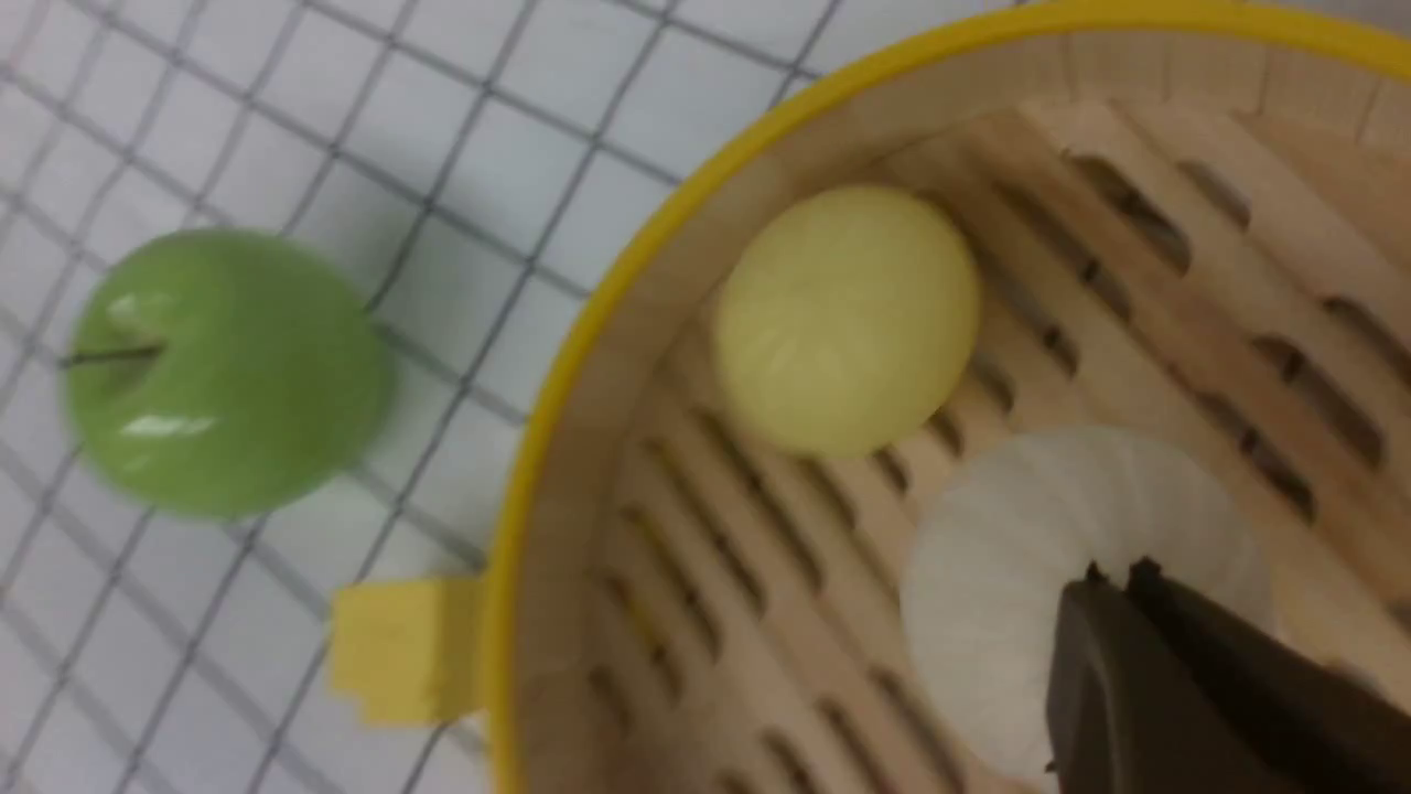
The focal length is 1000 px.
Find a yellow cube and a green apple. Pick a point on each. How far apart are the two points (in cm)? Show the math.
Yellow cube: at (404, 621), depth ≈ 26.7 cm
Green apple: at (227, 378), depth ≈ 27.3 cm
Offset across the image ≈ 8.2 cm
Depth offset = 27.3 - 26.7 = 0.6 cm
Distance = sqrt(offset across the image^2 + depth offset^2) = sqrt(8.2^2 + 0.6^2) = 8.2 cm
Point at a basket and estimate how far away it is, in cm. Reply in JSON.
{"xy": [1153, 145], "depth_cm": 20.8}
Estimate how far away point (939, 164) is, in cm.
22.9
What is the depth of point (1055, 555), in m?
0.123
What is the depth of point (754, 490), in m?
0.246
